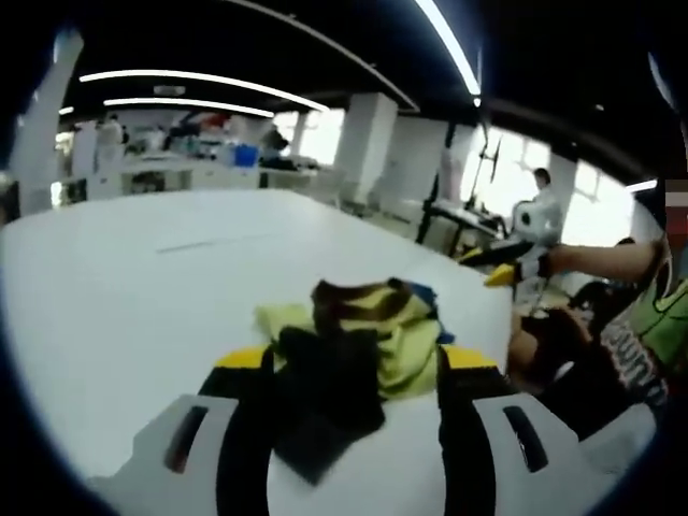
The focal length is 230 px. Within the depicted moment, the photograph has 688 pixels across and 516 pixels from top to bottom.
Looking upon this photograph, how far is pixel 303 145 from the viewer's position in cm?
523.0

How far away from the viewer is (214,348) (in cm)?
20.0

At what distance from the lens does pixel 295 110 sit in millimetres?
5239

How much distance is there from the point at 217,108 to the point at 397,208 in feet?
17.831

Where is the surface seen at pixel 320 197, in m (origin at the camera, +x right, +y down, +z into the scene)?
(-0.392, -0.660, 2.678)

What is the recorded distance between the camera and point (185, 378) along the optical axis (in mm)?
151

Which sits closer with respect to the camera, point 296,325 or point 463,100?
point 296,325

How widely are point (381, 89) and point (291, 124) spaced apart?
2825 millimetres

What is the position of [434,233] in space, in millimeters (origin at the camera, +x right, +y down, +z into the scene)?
(728, -165, 1959)

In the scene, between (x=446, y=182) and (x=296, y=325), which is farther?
(x=446, y=182)

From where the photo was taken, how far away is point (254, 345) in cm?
22.7

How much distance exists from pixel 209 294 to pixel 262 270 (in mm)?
118

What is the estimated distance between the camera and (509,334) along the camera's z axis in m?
0.349

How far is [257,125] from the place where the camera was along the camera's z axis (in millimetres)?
5258

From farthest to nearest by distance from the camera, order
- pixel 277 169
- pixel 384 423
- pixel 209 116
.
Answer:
pixel 209 116, pixel 277 169, pixel 384 423

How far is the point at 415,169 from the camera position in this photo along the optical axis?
444.5 centimetres

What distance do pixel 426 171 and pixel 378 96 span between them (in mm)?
1815

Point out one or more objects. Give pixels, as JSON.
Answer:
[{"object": "white table", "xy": [129, 300]}]
